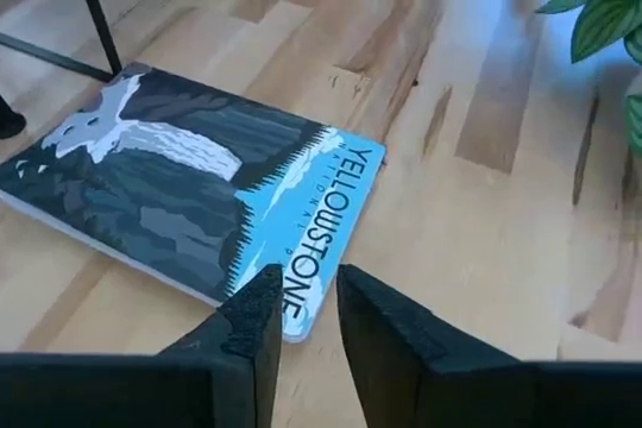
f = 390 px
How far should the hand move laterally to line up with the book at 207,186? I need it in cm. A rough figure will do.
Answer: Approximately 5 cm to the left.
How far forward along the gripper's pointing direction does the book at 207,186 sit relative to the gripper's fingertips? I need it in cm. A rough figure will do.
Answer: Roughly 14 cm.
